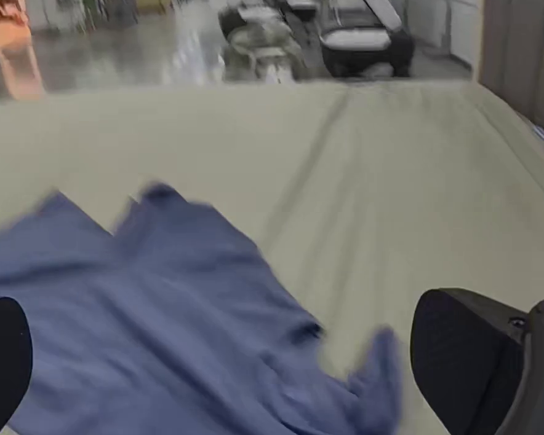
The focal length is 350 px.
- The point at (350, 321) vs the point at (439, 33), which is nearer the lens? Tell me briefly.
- Should be the point at (350, 321).
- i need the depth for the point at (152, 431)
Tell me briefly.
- Close to 0.27 metres.
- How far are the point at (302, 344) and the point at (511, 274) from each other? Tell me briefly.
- Just about 0.29 metres.
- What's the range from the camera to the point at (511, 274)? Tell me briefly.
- Its depth is about 0.41 metres.
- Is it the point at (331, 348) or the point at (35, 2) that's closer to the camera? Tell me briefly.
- Closer: the point at (331, 348)
